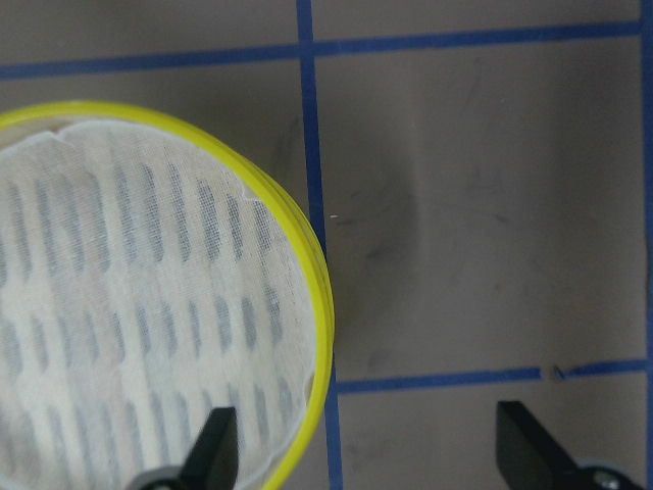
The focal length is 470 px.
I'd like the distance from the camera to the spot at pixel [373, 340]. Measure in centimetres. Around 34 centimeters
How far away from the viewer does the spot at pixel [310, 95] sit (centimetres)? Around 32 centimeters
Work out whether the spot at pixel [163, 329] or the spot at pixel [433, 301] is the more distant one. The spot at pixel [433, 301]
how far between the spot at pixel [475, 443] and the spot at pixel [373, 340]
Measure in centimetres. Around 11 centimeters
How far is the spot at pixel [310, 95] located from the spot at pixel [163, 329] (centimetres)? Around 18 centimeters
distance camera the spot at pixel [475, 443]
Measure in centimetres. Around 35 centimeters
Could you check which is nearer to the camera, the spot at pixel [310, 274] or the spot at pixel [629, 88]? The spot at pixel [310, 274]
